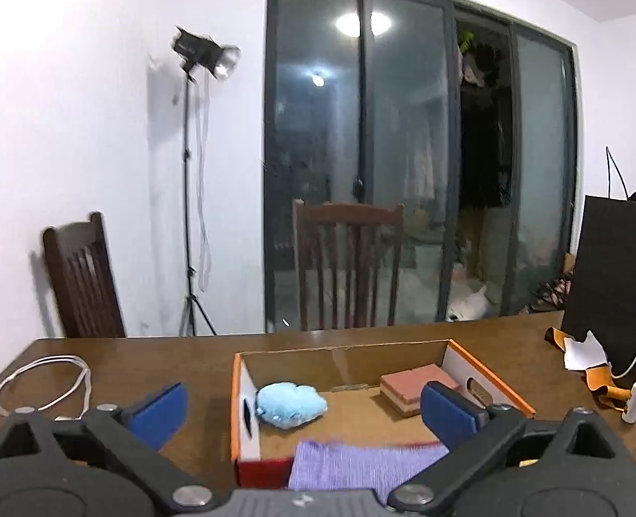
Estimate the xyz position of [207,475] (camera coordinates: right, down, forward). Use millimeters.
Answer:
(-117, 230, 345)

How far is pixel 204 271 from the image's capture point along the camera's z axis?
76.18 inches

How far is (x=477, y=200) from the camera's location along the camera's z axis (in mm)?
2721

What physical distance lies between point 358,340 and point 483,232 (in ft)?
8.08

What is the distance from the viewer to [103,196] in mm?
1153

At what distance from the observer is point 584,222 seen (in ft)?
2.28

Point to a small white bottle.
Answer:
(634,398)

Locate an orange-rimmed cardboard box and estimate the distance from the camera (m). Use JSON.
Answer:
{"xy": [490, 375], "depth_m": 0.434}

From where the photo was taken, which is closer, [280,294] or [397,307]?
[280,294]

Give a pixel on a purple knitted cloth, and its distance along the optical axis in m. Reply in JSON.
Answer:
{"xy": [363, 464], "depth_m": 0.263}

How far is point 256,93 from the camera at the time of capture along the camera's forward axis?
72.08 inches

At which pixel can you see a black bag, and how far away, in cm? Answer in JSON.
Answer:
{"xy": [622, 278], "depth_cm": 55.8}

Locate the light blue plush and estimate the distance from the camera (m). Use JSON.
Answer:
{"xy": [289, 406], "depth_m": 0.435}

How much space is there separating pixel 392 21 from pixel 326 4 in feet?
1.36

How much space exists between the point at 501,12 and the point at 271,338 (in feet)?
8.59

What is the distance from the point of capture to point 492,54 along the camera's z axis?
2.62m

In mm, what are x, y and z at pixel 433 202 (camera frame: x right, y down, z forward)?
(717, -354, 2281)

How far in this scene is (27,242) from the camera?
0.64m

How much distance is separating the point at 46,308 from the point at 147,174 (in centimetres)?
119.2

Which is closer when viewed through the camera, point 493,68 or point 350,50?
point 350,50

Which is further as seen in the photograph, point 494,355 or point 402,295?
point 402,295

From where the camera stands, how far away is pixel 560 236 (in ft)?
8.08
